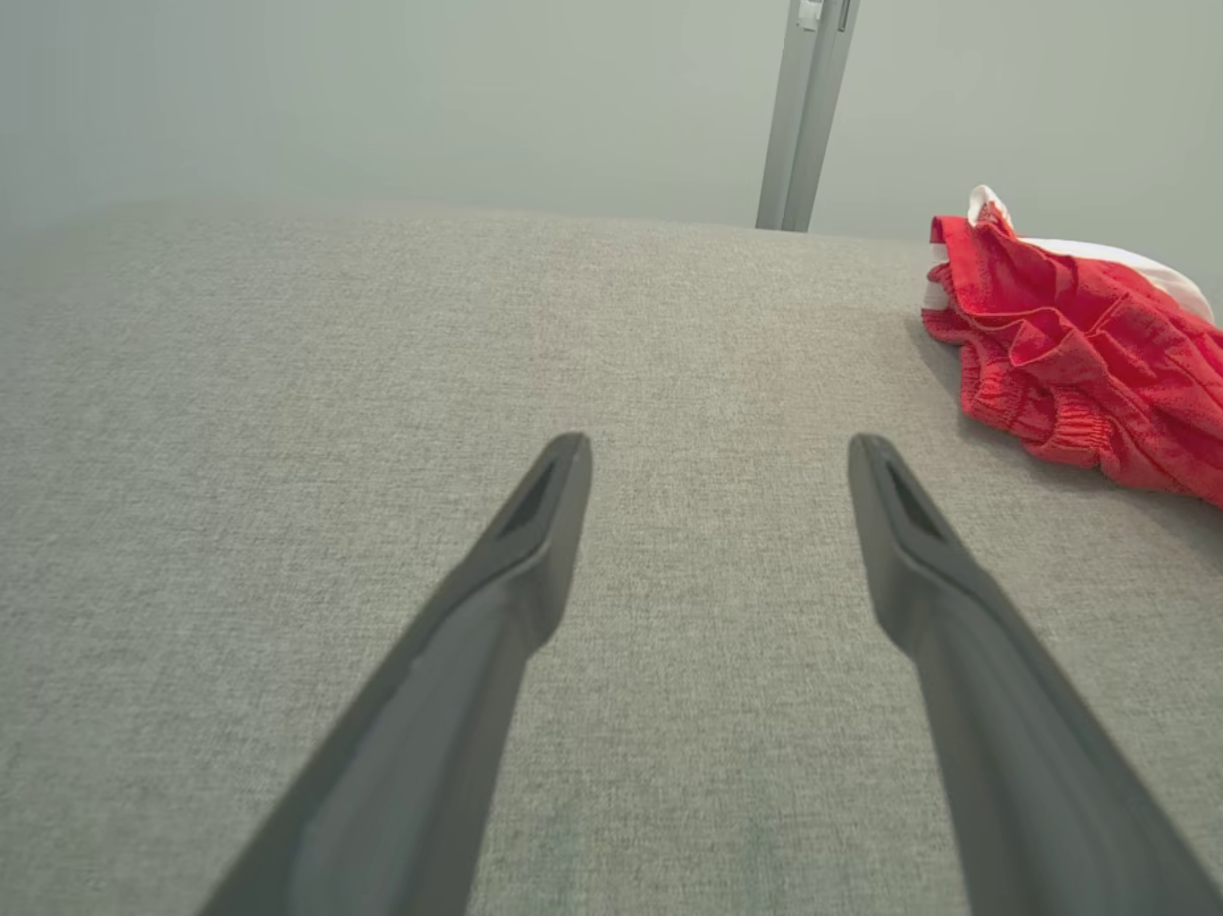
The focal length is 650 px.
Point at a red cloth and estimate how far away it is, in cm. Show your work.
Pixel: (1125, 389)
Opposite edges: (1114, 479), (1191, 314)
Span in the image = sqrt((1191 - 1114)^2 + (479 - 314)^2) = 182 px
Real span ≈ 7.0 cm
Distance = focal length * real span / span in the image = 650 * 7.0 / 182 = 25.0 cm
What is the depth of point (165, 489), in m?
0.20
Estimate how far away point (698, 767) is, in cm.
16.2
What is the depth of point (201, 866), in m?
0.13
